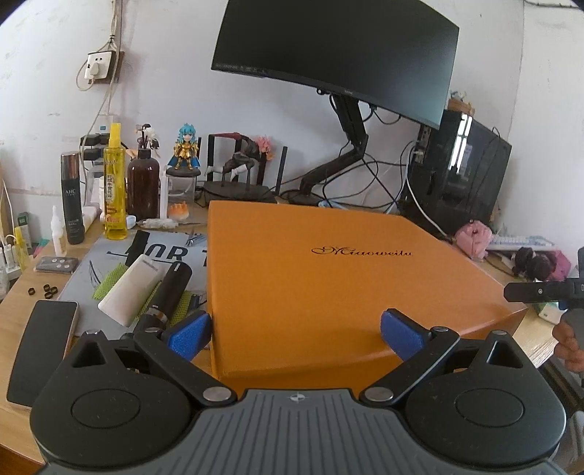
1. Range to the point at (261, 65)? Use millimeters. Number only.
443
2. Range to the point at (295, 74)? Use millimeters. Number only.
470
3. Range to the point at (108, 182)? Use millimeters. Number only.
368
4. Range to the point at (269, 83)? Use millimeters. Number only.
674
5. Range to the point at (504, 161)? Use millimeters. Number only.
804
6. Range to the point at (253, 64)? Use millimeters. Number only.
437
